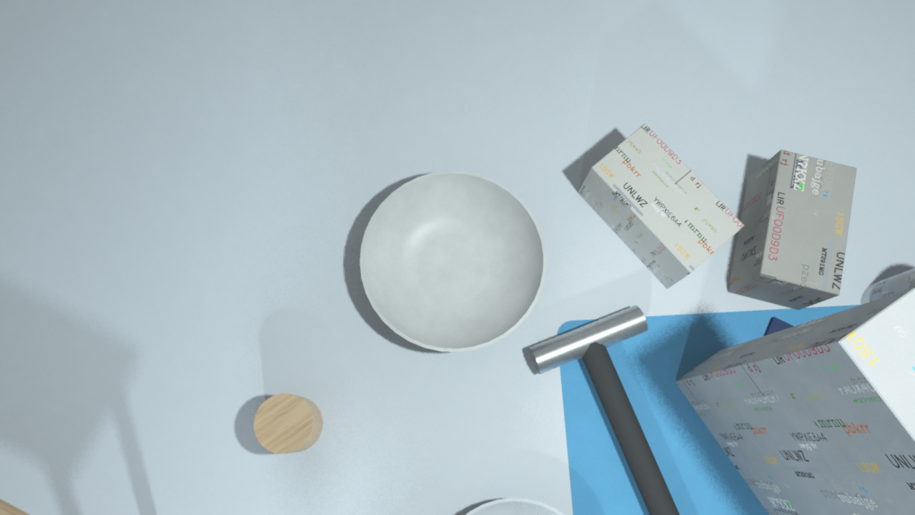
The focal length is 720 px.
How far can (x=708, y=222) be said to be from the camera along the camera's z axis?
0.646m

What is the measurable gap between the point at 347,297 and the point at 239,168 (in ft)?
0.578

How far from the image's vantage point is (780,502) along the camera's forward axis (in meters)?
0.610

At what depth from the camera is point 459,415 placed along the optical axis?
0.675m

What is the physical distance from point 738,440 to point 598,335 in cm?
14.8

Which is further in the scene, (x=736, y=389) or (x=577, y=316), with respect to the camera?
(x=577, y=316)

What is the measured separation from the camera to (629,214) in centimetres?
65.9

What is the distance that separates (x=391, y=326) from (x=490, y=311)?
0.099m

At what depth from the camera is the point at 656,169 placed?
658 millimetres

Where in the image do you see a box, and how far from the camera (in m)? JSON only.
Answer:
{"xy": [793, 231], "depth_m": 0.639}

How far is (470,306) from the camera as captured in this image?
69.5 cm

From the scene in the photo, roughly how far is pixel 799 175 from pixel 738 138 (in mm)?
106

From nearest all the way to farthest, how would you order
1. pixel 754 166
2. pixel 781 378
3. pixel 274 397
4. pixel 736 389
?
pixel 781 378
pixel 736 389
pixel 274 397
pixel 754 166

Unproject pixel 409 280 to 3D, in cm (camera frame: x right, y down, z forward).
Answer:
(-4.6, 2.2, 70.1)

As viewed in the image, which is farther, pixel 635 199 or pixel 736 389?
pixel 635 199

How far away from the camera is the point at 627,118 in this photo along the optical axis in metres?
0.749

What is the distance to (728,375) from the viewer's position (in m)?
0.558

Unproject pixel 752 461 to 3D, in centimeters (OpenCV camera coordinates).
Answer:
(25.3, 17.5, 61.7)
